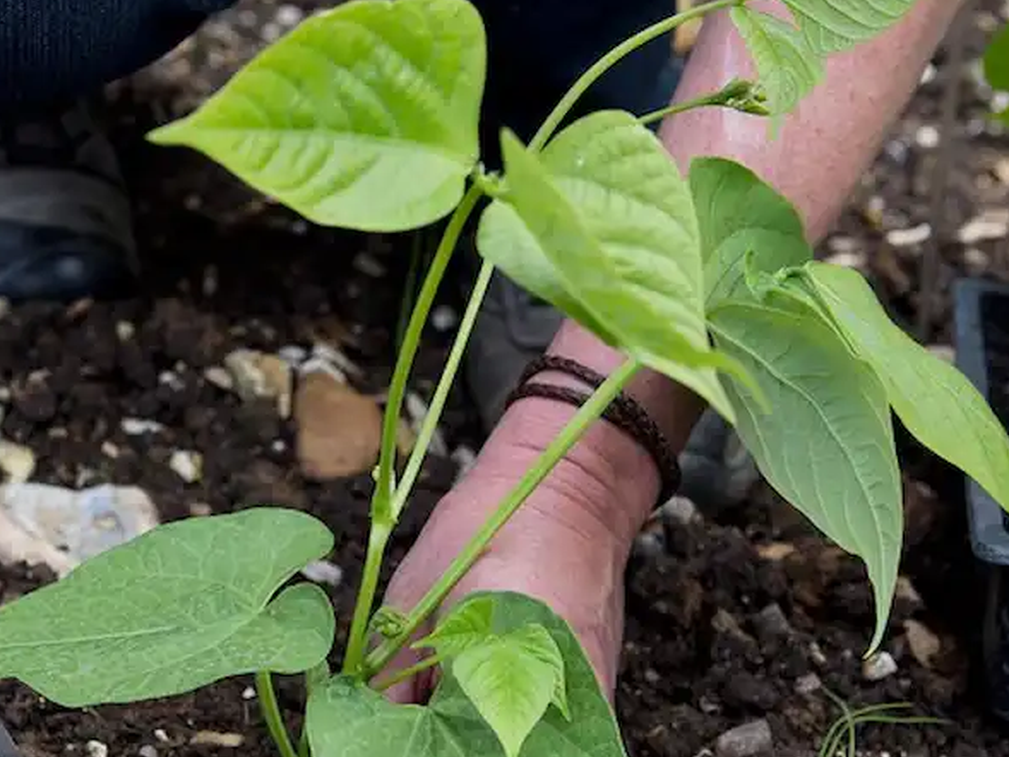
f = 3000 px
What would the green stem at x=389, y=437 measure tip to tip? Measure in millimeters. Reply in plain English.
The longest visible dimension of the green stem at x=389, y=437 is 152 millimeters.
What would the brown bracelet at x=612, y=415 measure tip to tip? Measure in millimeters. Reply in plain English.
The longest visible dimension of the brown bracelet at x=612, y=415 is 62 millimeters.
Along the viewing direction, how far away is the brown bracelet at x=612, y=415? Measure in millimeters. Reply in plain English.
The brown bracelet at x=612, y=415 lies at roughly 1039 millimeters from the camera.
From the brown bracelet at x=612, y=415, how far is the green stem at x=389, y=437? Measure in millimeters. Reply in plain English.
The actual distance between the brown bracelet at x=612, y=415 and the green stem at x=389, y=437 is close to 155 millimeters.
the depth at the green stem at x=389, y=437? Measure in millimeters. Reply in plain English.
The green stem at x=389, y=437 is at a depth of 905 millimeters.
